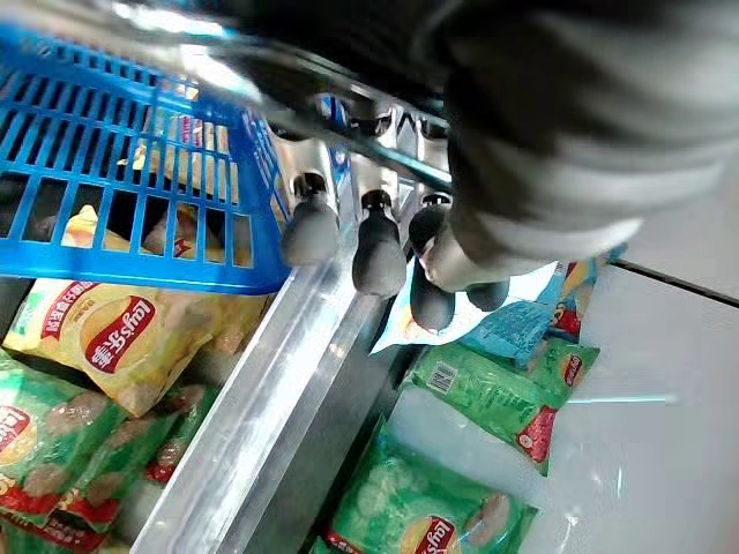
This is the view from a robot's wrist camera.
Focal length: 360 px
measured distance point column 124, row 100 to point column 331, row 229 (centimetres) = 34.0
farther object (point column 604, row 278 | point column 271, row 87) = point column 604, row 278
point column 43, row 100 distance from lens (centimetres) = 30.6
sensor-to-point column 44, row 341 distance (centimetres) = 39.7
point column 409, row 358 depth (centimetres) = 40.4
